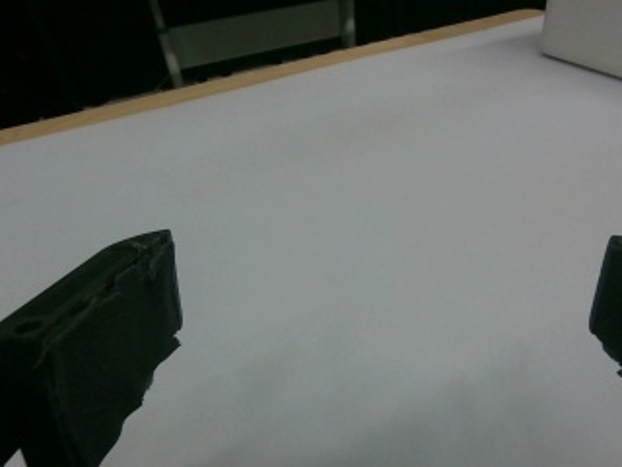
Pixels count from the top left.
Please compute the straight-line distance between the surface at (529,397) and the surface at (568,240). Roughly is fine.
Approx. 10 cm
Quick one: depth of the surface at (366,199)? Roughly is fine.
Approx. 26 cm
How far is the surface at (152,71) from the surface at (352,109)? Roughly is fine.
Approx. 151 cm
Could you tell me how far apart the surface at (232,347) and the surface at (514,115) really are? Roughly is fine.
Approx. 29 cm
